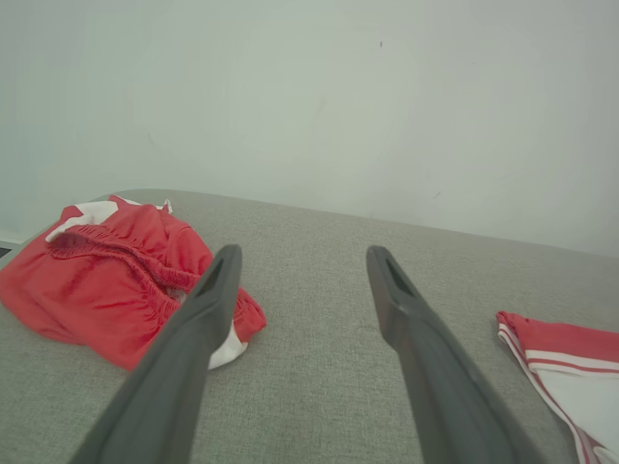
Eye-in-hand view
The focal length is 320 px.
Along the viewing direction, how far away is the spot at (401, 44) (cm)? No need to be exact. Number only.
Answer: 54
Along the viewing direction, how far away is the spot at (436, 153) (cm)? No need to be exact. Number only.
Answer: 62
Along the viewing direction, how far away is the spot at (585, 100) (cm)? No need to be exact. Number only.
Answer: 57
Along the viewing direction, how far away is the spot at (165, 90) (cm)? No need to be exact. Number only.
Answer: 57
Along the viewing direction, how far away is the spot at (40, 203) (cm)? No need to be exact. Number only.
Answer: 67
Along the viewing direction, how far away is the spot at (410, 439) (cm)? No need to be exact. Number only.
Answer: 19
